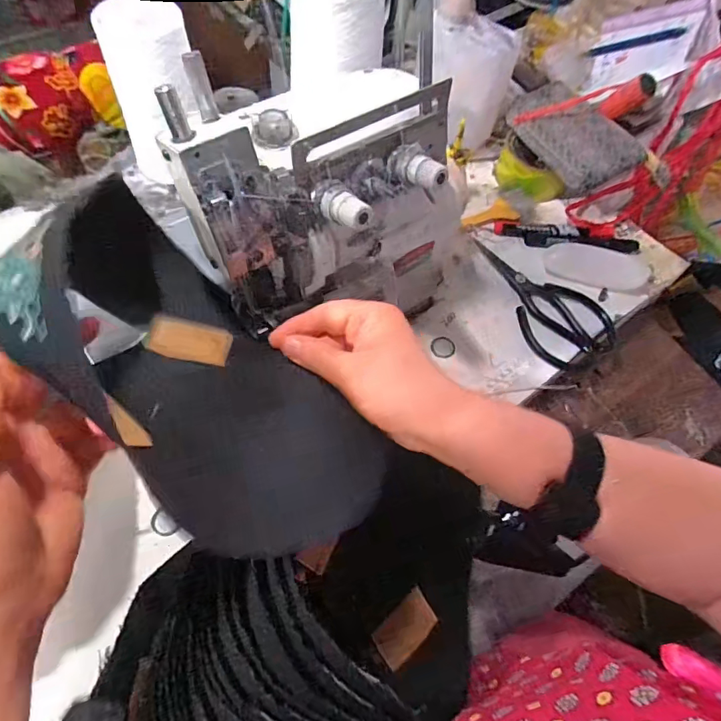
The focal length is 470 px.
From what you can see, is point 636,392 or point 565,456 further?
point 636,392

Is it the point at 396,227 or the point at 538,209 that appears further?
the point at 538,209

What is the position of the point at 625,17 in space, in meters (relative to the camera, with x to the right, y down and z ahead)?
(0.343, -0.446, 0.613)

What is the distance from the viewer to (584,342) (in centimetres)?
49.6

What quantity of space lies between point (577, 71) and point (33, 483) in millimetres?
754

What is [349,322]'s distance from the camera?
31.5cm

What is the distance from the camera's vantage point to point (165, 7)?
43.9 centimetres

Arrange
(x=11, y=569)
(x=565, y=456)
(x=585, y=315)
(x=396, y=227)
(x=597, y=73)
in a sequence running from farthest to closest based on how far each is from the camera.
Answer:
1. (x=597, y=73)
2. (x=585, y=315)
3. (x=396, y=227)
4. (x=565, y=456)
5. (x=11, y=569)

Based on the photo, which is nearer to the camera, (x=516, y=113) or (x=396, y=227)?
(x=396, y=227)

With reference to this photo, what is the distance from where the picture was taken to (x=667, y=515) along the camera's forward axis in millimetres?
311

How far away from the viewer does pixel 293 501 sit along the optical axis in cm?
34.1

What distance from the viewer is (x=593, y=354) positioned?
0.493 meters

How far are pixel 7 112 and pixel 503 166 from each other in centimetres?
107.6

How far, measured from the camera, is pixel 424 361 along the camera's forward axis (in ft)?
1.016

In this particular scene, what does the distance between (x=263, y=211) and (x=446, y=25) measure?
0.393 m

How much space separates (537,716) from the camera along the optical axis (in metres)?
0.227

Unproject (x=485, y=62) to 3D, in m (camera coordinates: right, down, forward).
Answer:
(0.139, -0.331, 0.525)

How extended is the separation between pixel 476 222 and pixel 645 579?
0.401 meters

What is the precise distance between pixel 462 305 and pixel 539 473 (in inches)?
10.41

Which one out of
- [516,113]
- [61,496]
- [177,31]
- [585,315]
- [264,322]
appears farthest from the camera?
[516,113]

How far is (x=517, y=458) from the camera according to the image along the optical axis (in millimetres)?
292

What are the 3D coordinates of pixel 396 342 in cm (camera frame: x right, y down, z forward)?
(2.3, -1.1, 30.5)

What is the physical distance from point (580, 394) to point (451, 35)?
1.395 ft
